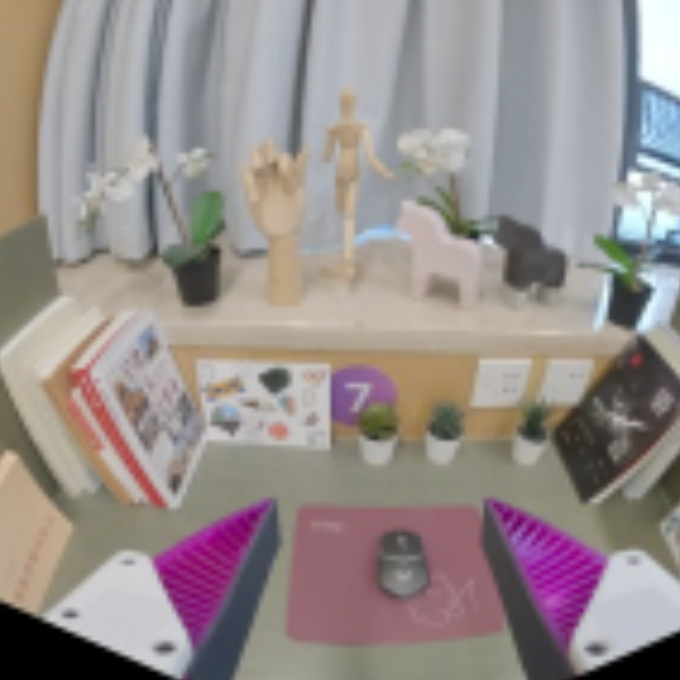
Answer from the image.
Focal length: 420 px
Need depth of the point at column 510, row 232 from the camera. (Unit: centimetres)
It's roughly 58.8 cm from the lens.
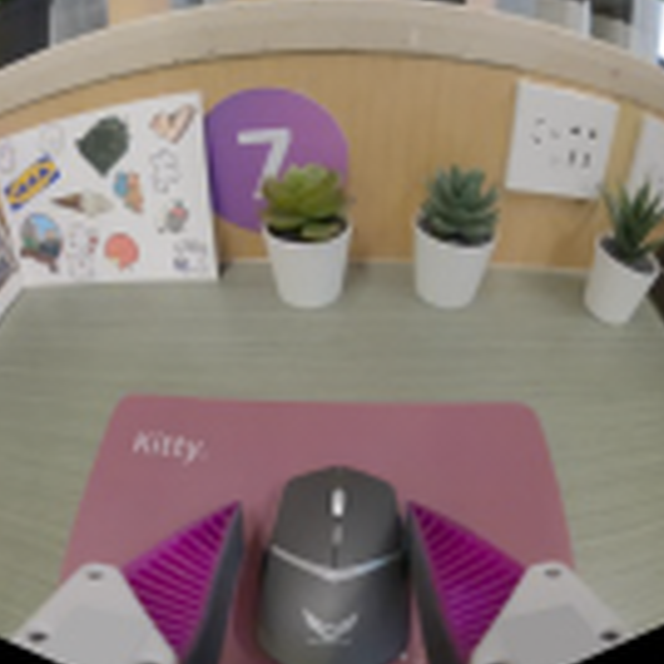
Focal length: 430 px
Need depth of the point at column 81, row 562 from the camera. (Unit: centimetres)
It's roughly 17.3 cm from the lens.
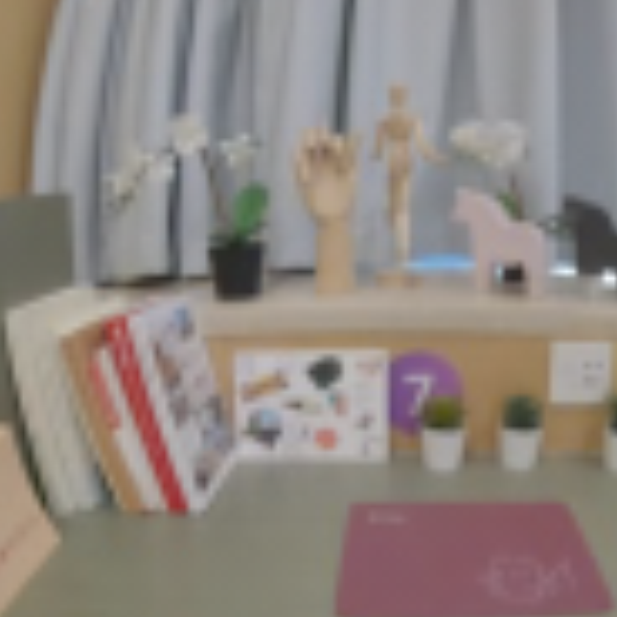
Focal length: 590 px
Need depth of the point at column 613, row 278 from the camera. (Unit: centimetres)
It's roughly 81.9 cm from the lens.
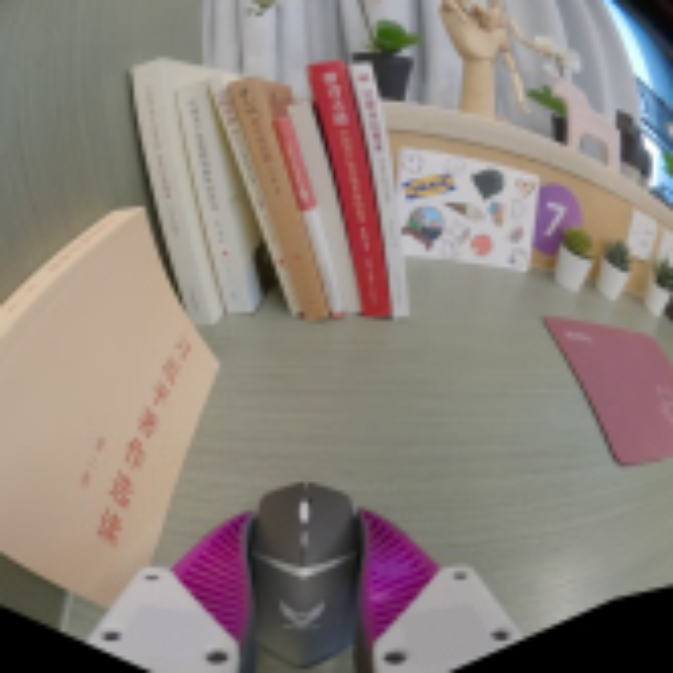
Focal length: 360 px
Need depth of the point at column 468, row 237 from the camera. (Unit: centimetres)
It's roughly 46.1 cm from the lens.
